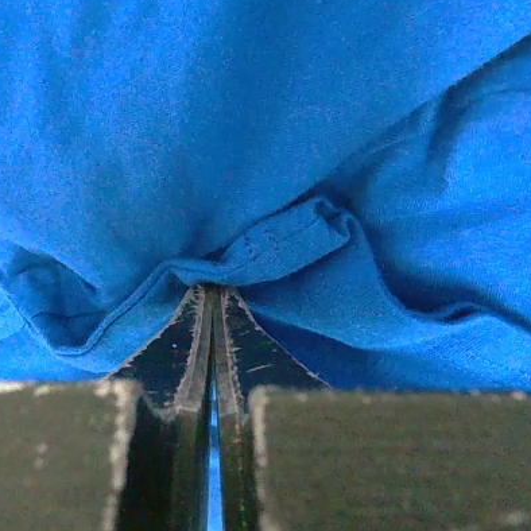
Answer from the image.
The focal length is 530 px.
pixel of the blue cloth - (183, 82)
